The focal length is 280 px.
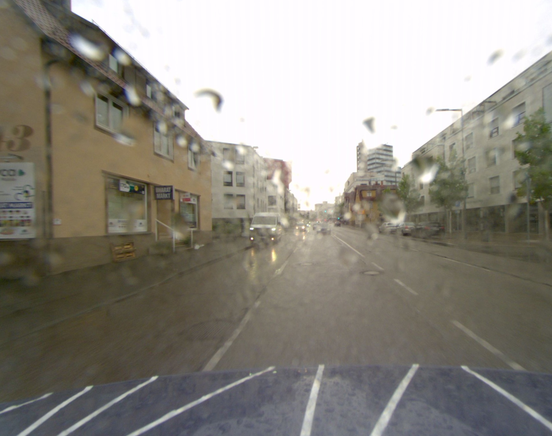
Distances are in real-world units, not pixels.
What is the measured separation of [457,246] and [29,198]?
19.5 metres

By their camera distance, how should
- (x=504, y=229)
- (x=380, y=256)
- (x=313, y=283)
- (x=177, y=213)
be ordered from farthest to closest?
(x=504, y=229)
(x=177, y=213)
(x=380, y=256)
(x=313, y=283)

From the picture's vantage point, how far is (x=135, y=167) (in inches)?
535

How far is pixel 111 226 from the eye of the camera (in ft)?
40.1

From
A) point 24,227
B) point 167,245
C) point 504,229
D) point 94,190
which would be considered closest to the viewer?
point 24,227

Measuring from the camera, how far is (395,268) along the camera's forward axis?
9181 mm

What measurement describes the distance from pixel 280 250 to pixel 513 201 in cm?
2353

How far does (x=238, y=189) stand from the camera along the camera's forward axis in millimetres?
35838

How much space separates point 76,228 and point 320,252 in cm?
1017

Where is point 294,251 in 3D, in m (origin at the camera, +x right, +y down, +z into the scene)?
(1.23, 1.91, 15.78)

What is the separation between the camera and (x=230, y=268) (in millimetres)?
11191

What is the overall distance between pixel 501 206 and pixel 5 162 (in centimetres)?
3576

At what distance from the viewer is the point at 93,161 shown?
37.2 feet

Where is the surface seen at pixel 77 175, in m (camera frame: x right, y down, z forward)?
(-6.44, -1.40, 10.66)

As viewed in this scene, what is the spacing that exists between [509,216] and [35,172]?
33.0 metres

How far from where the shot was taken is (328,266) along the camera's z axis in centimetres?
1018

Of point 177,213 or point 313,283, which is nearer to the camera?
point 313,283

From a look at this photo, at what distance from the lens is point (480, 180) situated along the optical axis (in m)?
28.5

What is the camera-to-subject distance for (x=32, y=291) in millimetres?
8432

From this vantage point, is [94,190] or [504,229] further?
[504,229]

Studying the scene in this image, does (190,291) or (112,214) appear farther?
(112,214)

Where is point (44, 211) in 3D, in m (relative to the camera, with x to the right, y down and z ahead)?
(-6.59, -0.18, 9.46)

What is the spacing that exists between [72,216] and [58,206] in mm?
585
